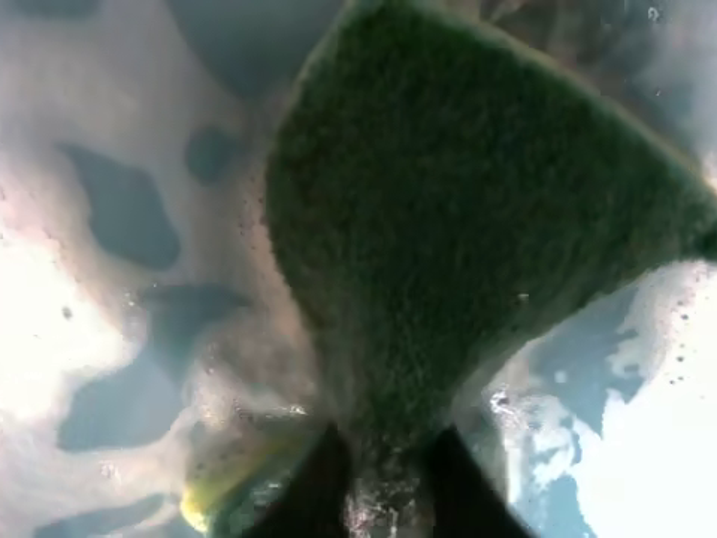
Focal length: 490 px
(1) Is the spot at (547,372) at a shallower depth than the green sponge seen at (475,224)?
Solution: No.
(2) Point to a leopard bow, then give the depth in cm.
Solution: No leopard bow in view.
